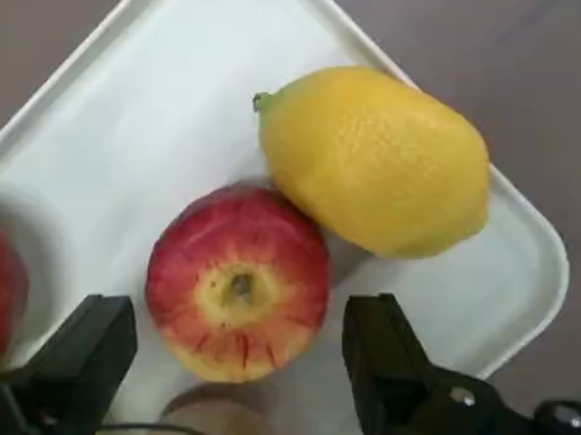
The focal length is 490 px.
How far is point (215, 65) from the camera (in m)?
0.21
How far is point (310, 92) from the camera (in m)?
0.17
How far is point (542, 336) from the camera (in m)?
0.21
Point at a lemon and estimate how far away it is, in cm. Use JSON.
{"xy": [374, 157], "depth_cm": 15.2}
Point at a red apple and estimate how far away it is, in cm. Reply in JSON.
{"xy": [238, 271], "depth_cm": 16.4}
